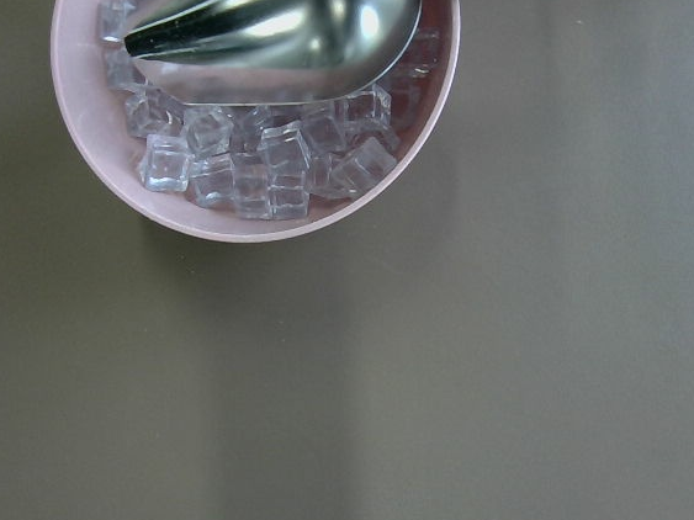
Prompt: How far away from the viewer does the surface at (434, 366) sit?
Response: The surface at (434, 366) lies at roughly 353mm from the camera.

Prompt: Could you estimate how far the surface at (624, 12) is from the camera?
Response: Along the camera's viewing axis, the surface at (624, 12) is 347mm out.

Prompt: Depth check: is the surface at (15, 507) in front of the surface at (184, 120) from the camera's point of view?
Response: no

Prompt: Between the surface at (301, 115) and the surface at (15, 507), how far is it?
Response: A string stretched from the surface at (15, 507) to the surface at (301, 115) would measure 322mm.

Prompt: Which is closest to the camera between the surface at (10, 33) and the surface at (301, 115)?
Response: Of the surface at (10, 33) and the surface at (301, 115), the one in front from the camera's view is the surface at (301, 115).

Prompt: please estimate depth for the surface at (510, 309)
Response: The z-distance from the camera to the surface at (510, 309) is 349mm.

Prompt: So how far is the surface at (184, 120) from the surface at (434, 366)?
Response: The surface at (184, 120) and the surface at (434, 366) are 206mm apart.

